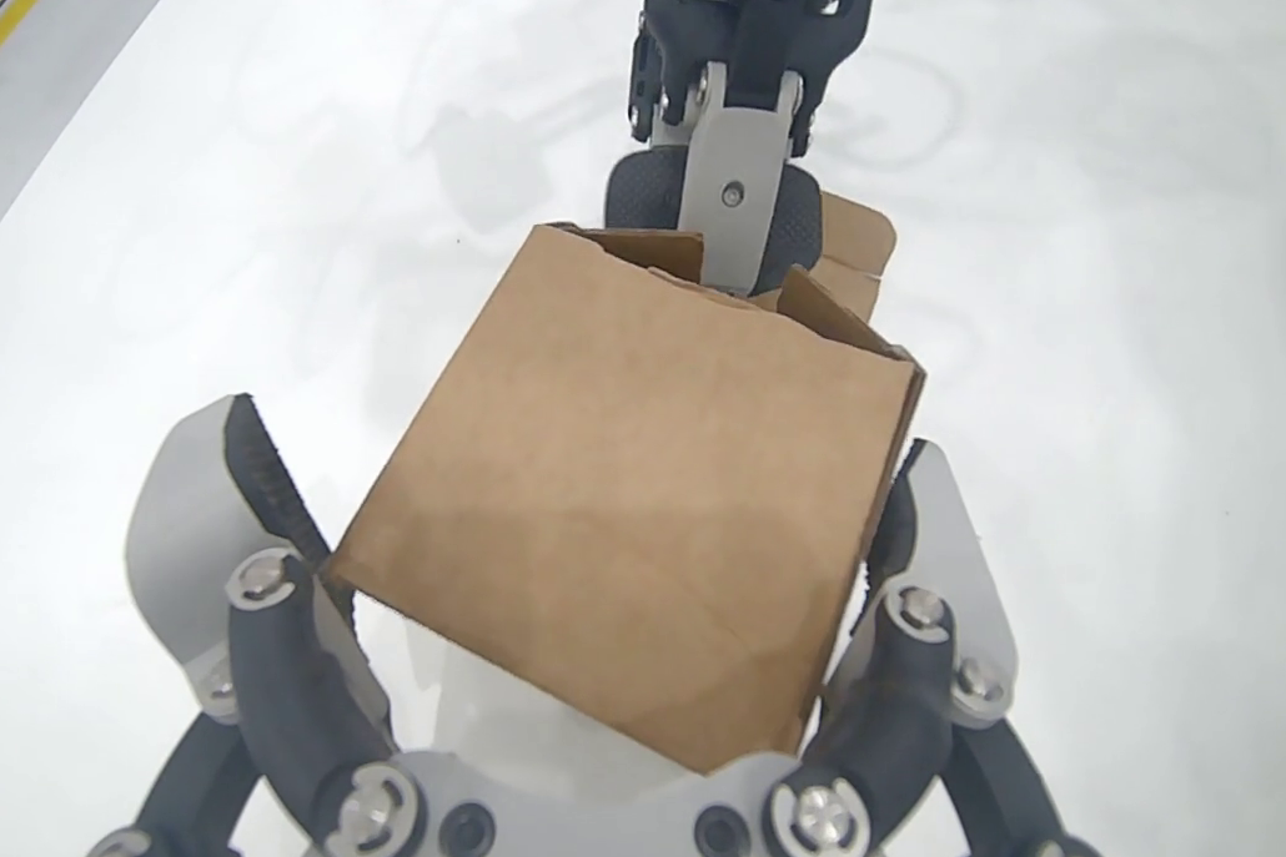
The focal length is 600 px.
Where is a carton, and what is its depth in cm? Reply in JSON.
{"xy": [639, 494], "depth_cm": 10.1}
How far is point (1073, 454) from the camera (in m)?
0.184
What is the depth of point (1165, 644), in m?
0.161
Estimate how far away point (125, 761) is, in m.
0.159
